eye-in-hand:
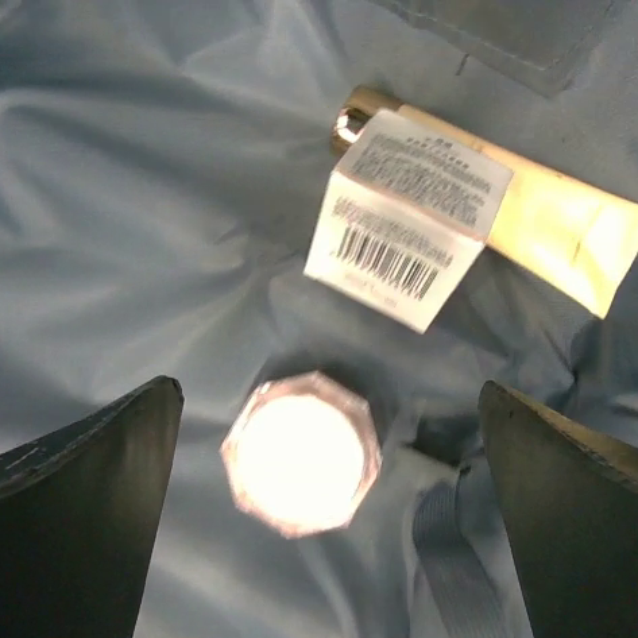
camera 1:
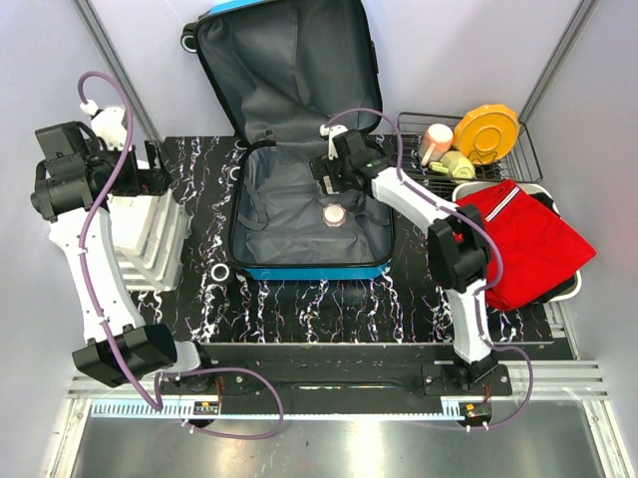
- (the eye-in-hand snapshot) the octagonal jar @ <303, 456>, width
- 6.3 centimeters
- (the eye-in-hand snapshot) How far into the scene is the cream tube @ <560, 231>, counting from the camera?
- 22.5 centimeters
